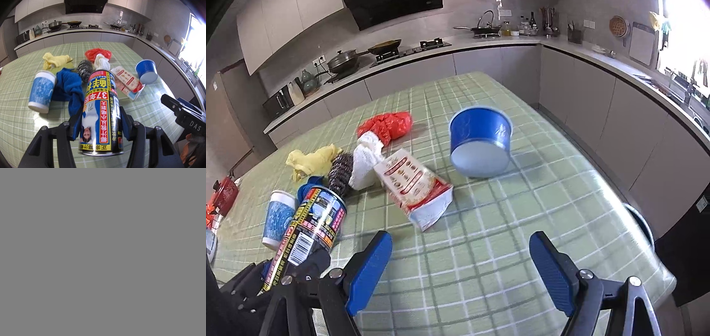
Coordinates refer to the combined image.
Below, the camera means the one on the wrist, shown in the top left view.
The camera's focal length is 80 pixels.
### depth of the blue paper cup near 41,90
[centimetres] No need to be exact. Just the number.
13

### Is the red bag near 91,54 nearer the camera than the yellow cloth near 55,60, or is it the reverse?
yellow cloth

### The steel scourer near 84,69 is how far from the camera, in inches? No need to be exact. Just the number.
8

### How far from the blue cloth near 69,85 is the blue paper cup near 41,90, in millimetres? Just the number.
66

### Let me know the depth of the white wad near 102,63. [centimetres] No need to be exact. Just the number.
21

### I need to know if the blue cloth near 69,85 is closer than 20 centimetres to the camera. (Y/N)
Y.

